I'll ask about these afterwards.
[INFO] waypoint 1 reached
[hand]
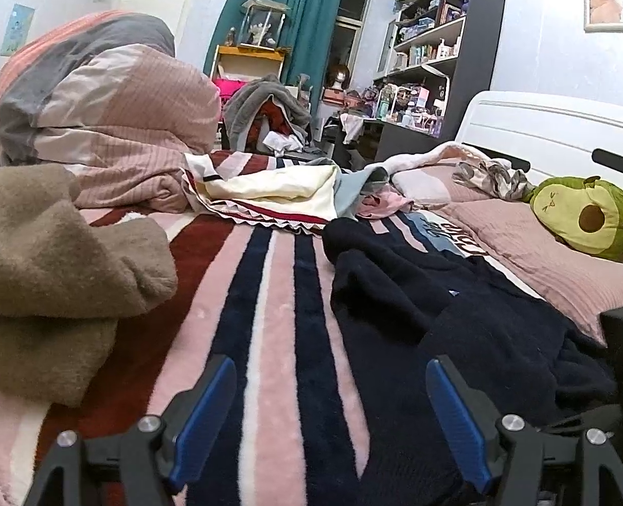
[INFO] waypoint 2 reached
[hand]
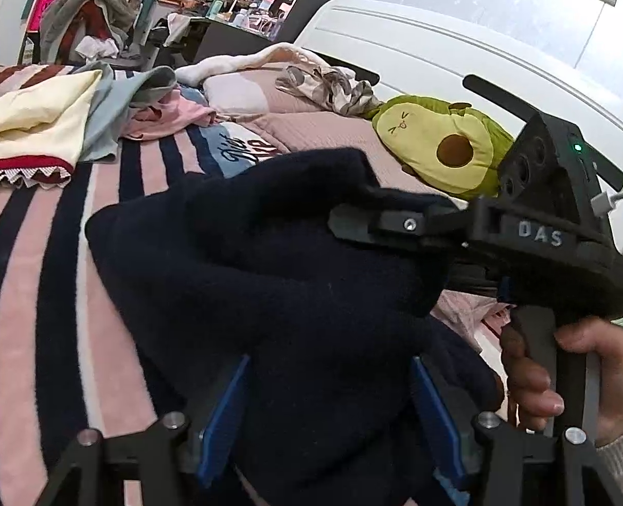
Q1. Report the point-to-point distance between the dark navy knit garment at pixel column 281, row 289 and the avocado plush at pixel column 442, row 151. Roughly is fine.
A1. The dark navy knit garment at pixel column 281, row 289 and the avocado plush at pixel column 442, row 151 are 25 inches apart.

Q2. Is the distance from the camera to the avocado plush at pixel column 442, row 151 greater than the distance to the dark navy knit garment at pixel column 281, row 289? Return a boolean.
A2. true

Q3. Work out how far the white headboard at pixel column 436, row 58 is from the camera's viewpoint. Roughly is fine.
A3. The distance from the camera to the white headboard at pixel column 436, row 58 is 32 inches.

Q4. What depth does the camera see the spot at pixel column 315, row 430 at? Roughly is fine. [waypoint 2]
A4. The distance from the camera to the spot at pixel column 315, row 430 comes out to 5 inches.

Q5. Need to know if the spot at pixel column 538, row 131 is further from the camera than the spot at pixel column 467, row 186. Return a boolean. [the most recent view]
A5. false

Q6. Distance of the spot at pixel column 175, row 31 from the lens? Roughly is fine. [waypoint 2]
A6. Seen from the camera, the spot at pixel column 175, row 31 lies at a depth of 49 inches.

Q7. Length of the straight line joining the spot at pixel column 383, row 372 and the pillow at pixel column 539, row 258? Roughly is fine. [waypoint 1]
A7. In the real scene, the spot at pixel column 383, row 372 and the pillow at pixel column 539, row 258 are separated by 21 inches, point to point.

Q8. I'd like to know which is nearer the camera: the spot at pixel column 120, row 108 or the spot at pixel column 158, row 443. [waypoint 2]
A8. Looking at the spot at pixel column 120, row 108 and the spot at pixel column 158, row 443, what sits nearer the lens is the spot at pixel column 158, row 443.

